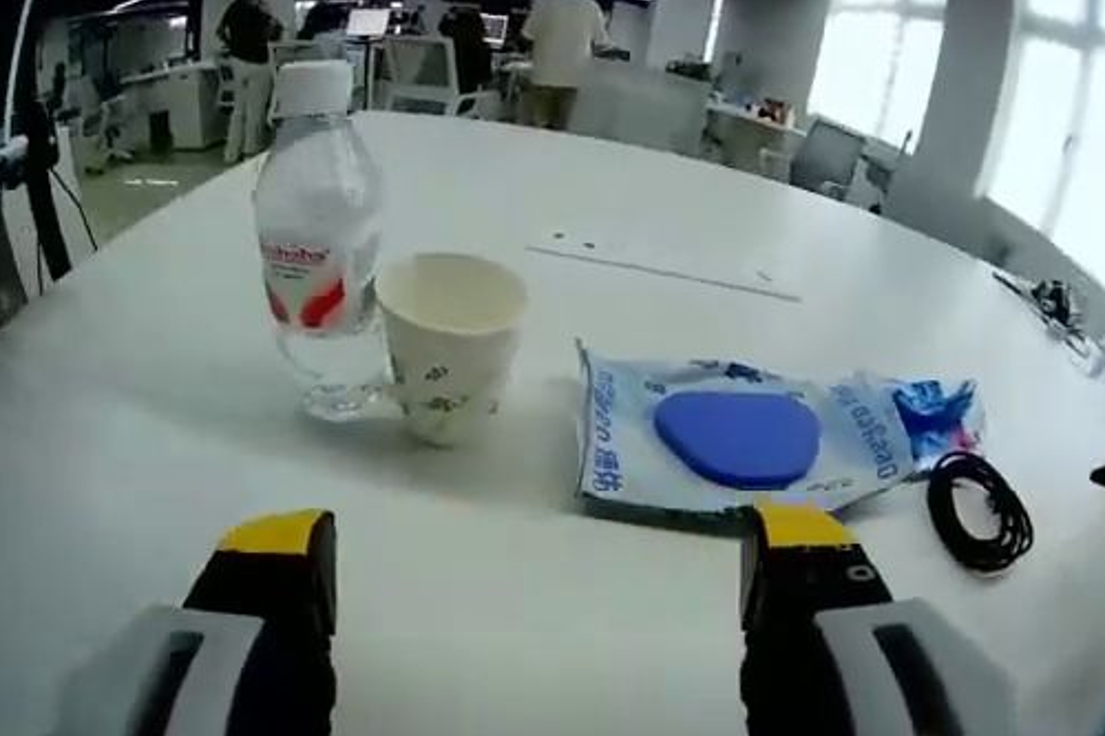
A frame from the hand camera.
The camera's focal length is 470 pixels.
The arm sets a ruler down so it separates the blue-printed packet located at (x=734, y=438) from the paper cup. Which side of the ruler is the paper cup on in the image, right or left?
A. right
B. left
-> B
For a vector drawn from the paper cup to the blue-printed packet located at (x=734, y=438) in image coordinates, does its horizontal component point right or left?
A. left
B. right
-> B
